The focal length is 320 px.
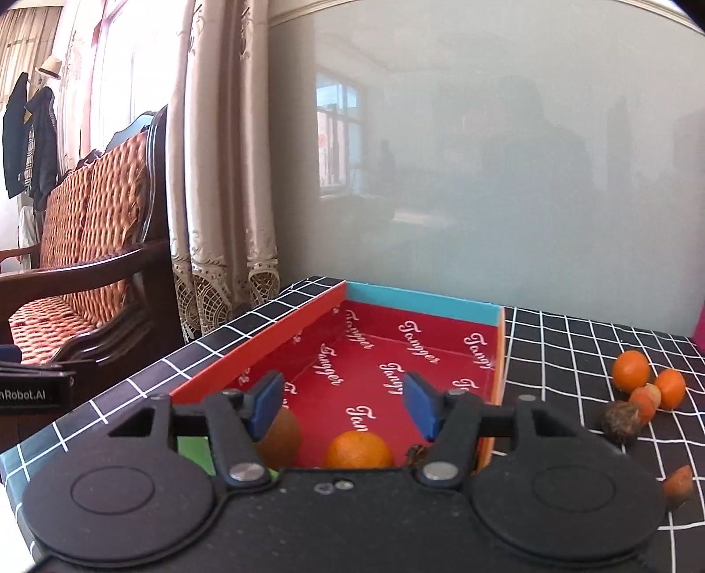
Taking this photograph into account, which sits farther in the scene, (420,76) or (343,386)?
(420,76)

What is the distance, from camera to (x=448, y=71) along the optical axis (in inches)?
15.86

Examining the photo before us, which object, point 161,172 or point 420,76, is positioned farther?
point 161,172

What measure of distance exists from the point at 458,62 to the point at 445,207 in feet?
0.797

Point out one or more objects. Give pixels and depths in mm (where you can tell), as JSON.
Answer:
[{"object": "dark round fruit", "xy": [621, 423]}, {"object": "brown kiwi", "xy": [282, 436]}, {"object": "orange", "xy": [359, 449], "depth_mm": 162}, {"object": "red box", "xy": [396, 352], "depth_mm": 323}]

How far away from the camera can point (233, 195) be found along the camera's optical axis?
1.834 feet

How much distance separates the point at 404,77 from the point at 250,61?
0.901ft

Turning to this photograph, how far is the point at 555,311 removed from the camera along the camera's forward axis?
435 millimetres

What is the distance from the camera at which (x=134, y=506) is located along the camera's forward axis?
4.0 cm

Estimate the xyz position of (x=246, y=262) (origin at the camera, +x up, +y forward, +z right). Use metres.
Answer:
(0.071, 0.603, -0.187)

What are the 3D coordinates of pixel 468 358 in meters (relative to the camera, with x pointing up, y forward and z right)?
(-0.058, 0.308, 0.123)

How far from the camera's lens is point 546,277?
1.414 feet

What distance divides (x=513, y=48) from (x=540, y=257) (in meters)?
0.333

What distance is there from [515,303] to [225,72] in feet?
2.108

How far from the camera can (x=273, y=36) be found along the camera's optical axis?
0.514 m

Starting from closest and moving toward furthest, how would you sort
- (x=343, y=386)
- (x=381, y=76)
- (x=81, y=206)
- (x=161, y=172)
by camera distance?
(x=343, y=386), (x=381, y=76), (x=161, y=172), (x=81, y=206)

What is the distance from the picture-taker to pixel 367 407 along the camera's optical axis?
0.245 metres

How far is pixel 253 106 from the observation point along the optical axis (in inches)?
19.39
